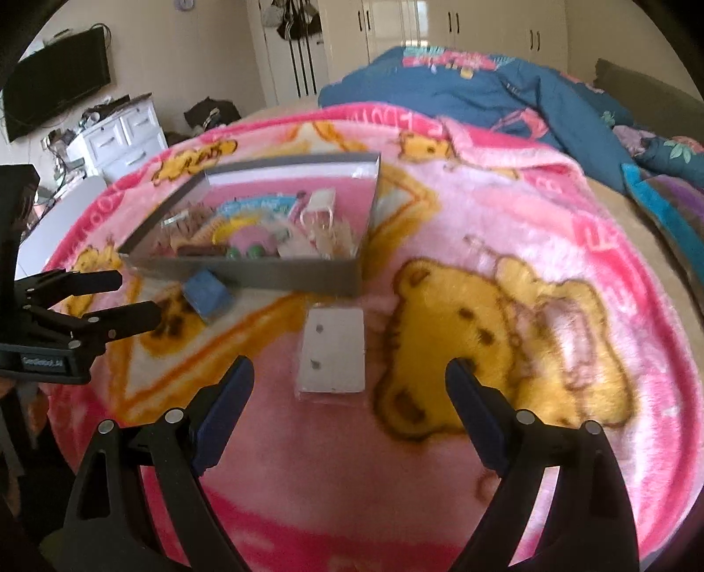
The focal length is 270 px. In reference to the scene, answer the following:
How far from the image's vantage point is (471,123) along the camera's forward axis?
44.2cm

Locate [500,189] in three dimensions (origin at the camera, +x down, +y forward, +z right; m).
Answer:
(-0.124, 0.283, 0.187)

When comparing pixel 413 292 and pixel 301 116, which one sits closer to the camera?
pixel 413 292

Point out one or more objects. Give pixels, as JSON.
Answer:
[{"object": "clear sleeve", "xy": [333, 352]}]

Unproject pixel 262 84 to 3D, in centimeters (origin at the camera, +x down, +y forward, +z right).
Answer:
(-256.4, 253.0, -109.3)

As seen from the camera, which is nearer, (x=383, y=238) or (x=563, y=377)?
(x=563, y=377)

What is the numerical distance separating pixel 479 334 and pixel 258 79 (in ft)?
12.013

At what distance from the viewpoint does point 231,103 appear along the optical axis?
1758 millimetres

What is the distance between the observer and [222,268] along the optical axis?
21.4 cm

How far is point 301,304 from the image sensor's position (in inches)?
8.38

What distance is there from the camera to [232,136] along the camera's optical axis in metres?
0.615

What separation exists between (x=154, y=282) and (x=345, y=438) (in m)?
0.267

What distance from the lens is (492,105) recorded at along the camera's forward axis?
41.5 cm

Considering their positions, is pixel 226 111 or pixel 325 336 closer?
pixel 325 336

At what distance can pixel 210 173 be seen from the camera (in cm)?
39.2

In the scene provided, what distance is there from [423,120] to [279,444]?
0.534 m

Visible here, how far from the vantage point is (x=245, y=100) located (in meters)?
2.336

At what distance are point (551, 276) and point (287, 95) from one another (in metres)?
3.588
